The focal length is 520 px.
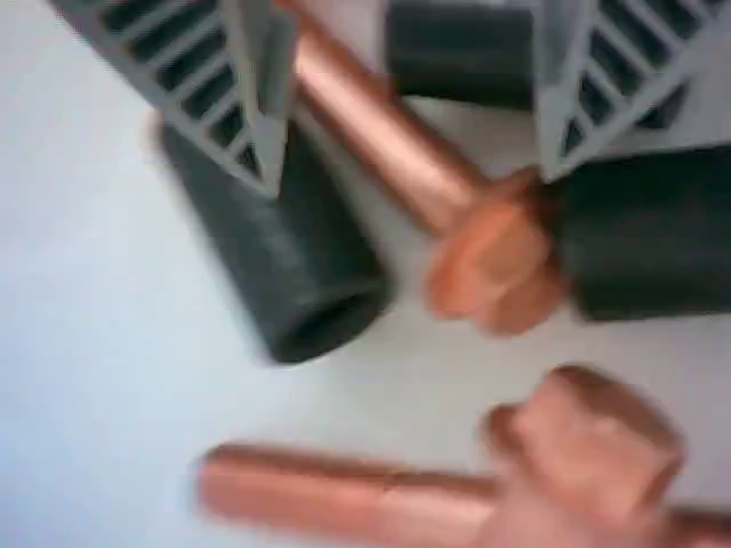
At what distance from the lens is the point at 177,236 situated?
0.126 meters

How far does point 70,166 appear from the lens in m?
0.118

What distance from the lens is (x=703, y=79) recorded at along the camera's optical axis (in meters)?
0.143

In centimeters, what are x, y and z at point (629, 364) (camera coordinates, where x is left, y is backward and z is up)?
(-8.4, -15.8, -3.0)

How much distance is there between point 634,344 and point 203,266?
0.127 metres

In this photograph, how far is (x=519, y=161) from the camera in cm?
14.0

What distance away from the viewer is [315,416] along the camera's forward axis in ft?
0.474

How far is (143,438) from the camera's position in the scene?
13.6cm

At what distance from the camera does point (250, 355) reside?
13.7 cm

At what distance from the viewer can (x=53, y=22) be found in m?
0.111

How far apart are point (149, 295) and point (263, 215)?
0.042 meters

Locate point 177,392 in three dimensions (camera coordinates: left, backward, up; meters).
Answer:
(0.046, -0.135, -0.032)

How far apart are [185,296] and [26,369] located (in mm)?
41
